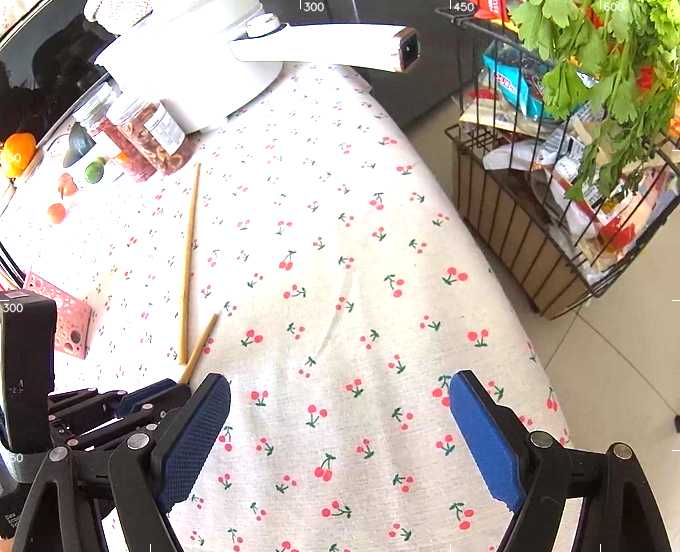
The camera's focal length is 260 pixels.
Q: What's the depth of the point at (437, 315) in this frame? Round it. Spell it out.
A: twenty centimetres
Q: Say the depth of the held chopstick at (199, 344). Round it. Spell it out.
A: twenty-three centimetres
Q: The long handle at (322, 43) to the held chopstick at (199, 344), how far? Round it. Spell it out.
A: twenty-eight centimetres
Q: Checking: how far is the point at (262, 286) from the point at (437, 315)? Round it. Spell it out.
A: thirteen centimetres
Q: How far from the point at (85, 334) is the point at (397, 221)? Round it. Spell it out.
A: thirty-five centimetres
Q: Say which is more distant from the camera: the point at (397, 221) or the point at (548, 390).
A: the point at (397, 221)
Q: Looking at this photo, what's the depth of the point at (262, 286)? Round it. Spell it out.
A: twenty-four centimetres
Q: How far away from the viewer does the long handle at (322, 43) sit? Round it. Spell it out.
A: twenty-two centimetres
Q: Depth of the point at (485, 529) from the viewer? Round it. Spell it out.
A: thirteen centimetres
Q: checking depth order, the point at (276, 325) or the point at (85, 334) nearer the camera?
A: the point at (276, 325)
